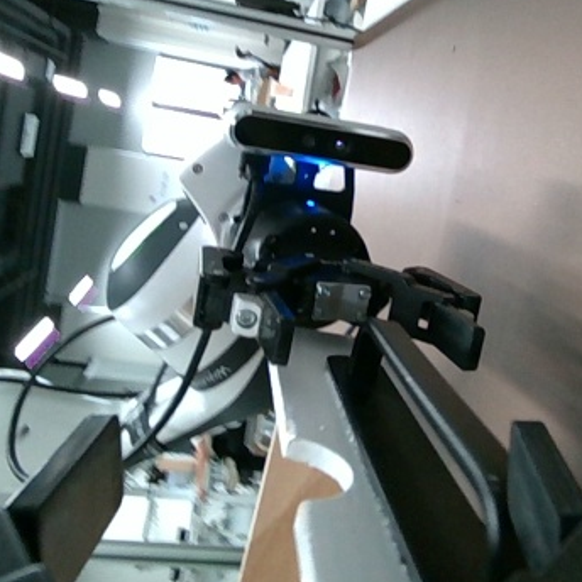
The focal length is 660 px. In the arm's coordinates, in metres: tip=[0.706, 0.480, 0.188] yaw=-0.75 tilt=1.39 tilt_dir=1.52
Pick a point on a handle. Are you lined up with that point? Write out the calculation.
Handle: at (447, 405)
Going straight down, the gripper lands at: (445, 443)
Offset right in the picture ≈ -0.005 m
Offset up in the picture ≈ 0.013 m
Picture right, in the arm's axes = (cos(yaw), sin(yaw)) = (cos(-0.75), sin(-0.75)) = (0.732, -0.682)
Picture up, in the arm's axes = (-sin(yaw), cos(yaw)) = (0.682, 0.732)
Move = offset right * picture right + offset up * picture up = -0.005 * (0.732, -0.682) + 0.013 * (0.682, 0.732) = (0.005, 0.013) m
Goal = tip + move = (0.706, 0.480) + (0.005, 0.013) = (0.711, 0.493) m
Length of the move = sqrt(0.005^2 + 0.013^2) = 0.014 m
Lined up (within 0.02 m)? 0.014 < 0.02, so yes
